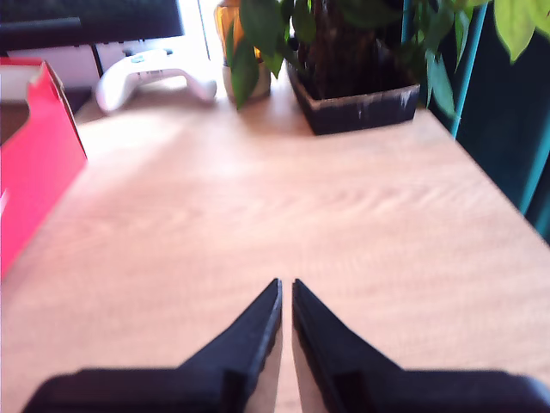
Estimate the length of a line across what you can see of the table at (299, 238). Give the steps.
True size ~ 41.2 cm
Edges: (24, 253), (531, 227)
Size in pixels = sqrt((531 - 24)**2 + (253 - 227)**2) = 508 px
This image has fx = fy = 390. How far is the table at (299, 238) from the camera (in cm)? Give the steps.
Depth = focal length * true size / size in pixels = 390 * 41.2 / 508 = 31.6 cm
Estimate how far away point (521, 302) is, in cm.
25.9
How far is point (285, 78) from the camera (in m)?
0.56
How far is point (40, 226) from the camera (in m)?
0.35
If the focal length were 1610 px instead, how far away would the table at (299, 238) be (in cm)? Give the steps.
Depth = focal length * true size / size in pixels = 1610 * 41.2 / 508 = 130.6 cm
